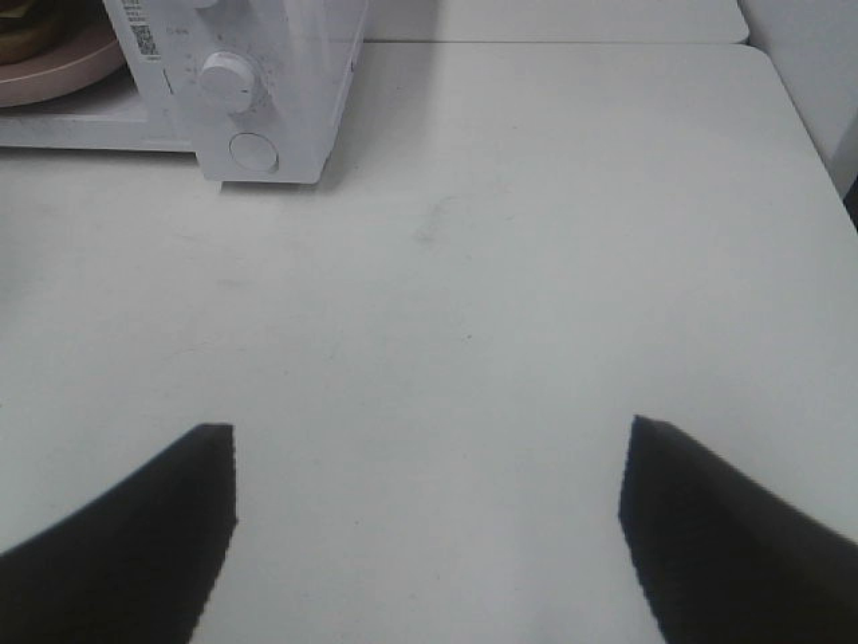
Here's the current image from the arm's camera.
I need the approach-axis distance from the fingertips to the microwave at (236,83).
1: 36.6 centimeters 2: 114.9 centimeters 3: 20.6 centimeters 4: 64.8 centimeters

1

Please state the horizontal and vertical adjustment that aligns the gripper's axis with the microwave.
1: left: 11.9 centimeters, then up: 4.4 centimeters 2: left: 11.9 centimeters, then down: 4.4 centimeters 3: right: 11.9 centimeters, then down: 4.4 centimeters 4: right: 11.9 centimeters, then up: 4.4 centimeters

1

